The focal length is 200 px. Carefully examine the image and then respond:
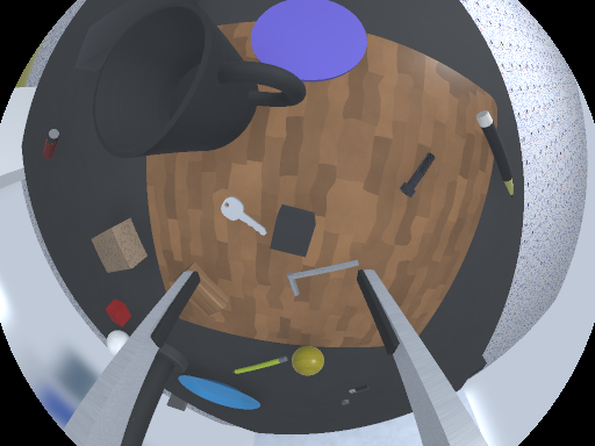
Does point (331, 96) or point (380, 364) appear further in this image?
point (380, 364)

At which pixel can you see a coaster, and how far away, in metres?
(309,38), 0.100 metres

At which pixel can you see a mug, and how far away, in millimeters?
(172, 83), 106 millimeters

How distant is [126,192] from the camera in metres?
0.153

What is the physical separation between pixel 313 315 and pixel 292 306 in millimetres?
26

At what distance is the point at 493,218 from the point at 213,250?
30.9cm

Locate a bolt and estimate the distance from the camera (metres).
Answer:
[417, 175], 0.129 metres

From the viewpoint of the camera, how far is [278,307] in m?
0.191

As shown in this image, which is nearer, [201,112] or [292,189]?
[201,112]

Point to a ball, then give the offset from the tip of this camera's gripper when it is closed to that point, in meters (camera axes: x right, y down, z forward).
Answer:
(308, 360), offset (0.023, 0.131, 0.096)

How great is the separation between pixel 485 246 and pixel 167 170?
353mm

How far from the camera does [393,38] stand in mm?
96

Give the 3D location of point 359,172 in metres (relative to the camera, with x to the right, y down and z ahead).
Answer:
(0.047, -0.038, 0.140)

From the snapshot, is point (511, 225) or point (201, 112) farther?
point (511, 225)

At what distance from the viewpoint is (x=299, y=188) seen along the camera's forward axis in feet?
0.482

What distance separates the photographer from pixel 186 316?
0.688 feet

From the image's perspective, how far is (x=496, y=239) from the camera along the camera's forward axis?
0.506 feet

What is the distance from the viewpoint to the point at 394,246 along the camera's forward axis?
0.528 ft

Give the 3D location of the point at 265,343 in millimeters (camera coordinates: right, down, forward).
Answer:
(-41, 156, 217)

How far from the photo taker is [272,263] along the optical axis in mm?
171

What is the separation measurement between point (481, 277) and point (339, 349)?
0.220m

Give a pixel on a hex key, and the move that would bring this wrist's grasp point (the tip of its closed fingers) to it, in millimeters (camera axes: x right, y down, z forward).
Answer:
(316, 272), offset (27, 18, 80)

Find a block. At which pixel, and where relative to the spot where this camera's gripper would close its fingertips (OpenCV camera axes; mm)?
(293, 230), offset (8, -20, 44)
